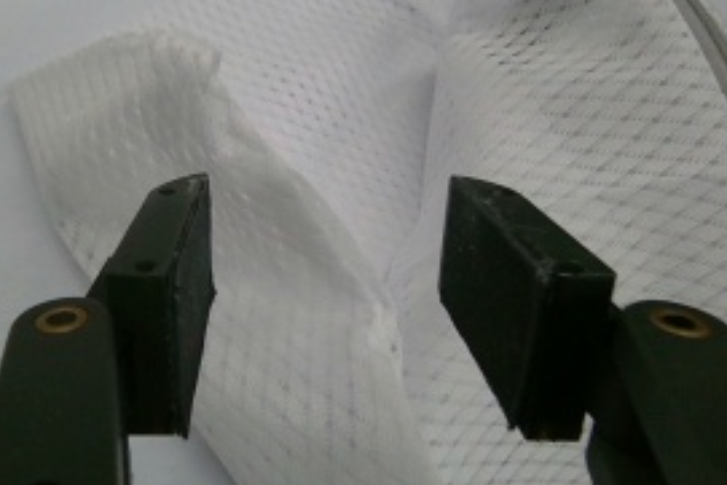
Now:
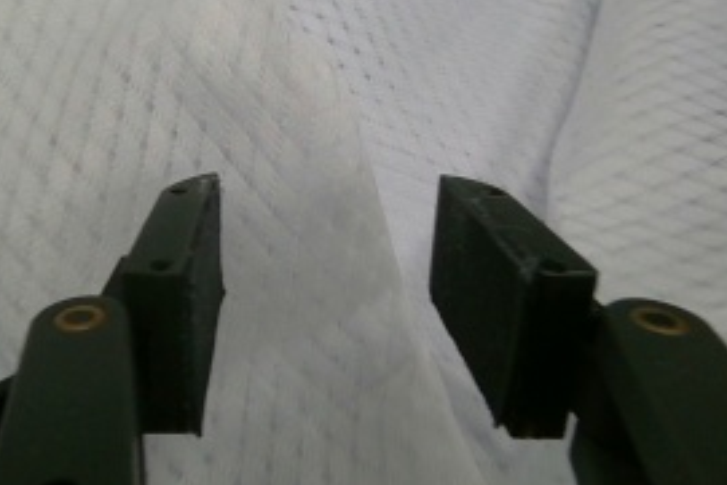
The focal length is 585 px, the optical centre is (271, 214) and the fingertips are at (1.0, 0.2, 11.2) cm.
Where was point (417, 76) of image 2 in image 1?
[358, 133]
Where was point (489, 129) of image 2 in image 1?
[400, 181]
